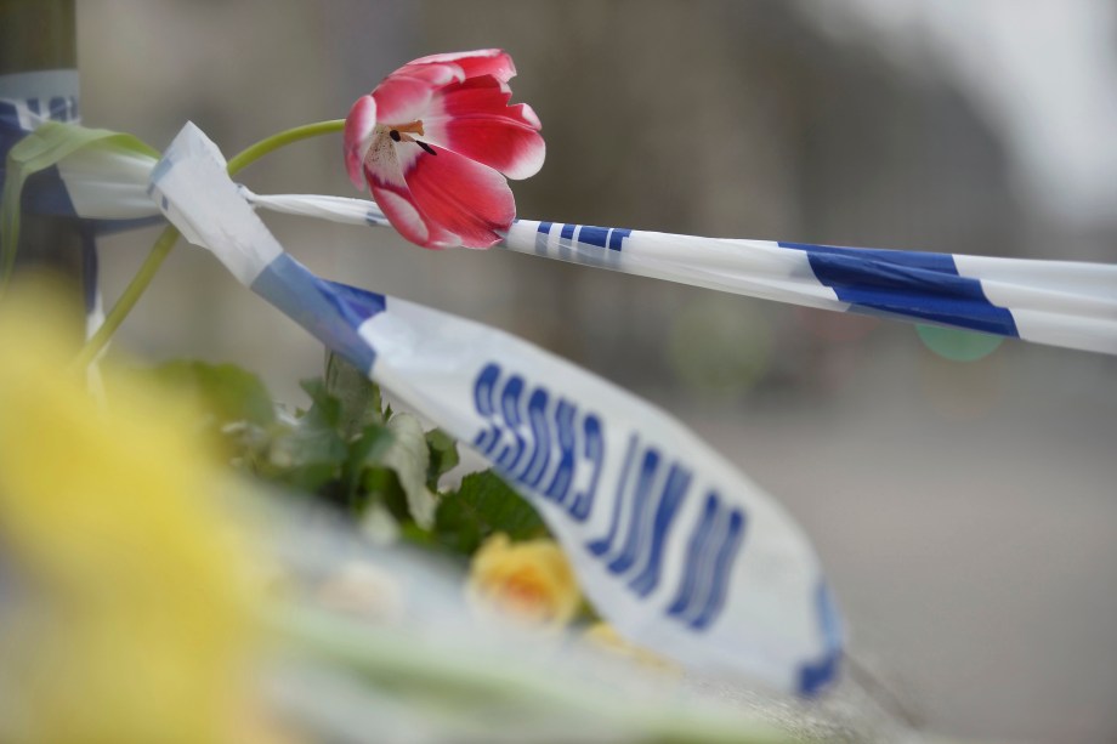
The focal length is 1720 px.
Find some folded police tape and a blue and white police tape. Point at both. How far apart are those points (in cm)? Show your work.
Folded police tape: pixel (559, 454), depth ≈ 51.5 cm
Blue and white police tape: pixel (680, 259), depth ≈ 58.4 cm
Gap in the image plane ≈ 7.5 cm
Depth gap = 58.4 - 51.5 = 6.9 cm
Distance = sqrt(gap in the image plane^2 + depth gap^2) = sqrt(7.5^2 + 6.9^2) = 10.2 cm
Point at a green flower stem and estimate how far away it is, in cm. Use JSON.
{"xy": [174, 236], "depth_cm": 58.4}
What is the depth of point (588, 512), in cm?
50.5
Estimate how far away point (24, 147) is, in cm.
61.3
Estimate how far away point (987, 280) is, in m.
0.572
